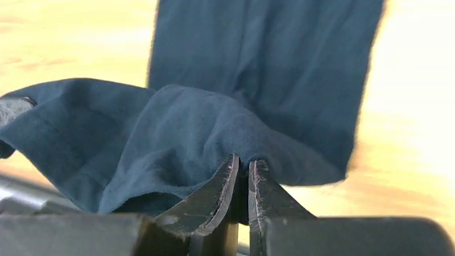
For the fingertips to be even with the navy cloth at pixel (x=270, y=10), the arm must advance 192 mm.
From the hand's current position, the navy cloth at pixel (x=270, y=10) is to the right.
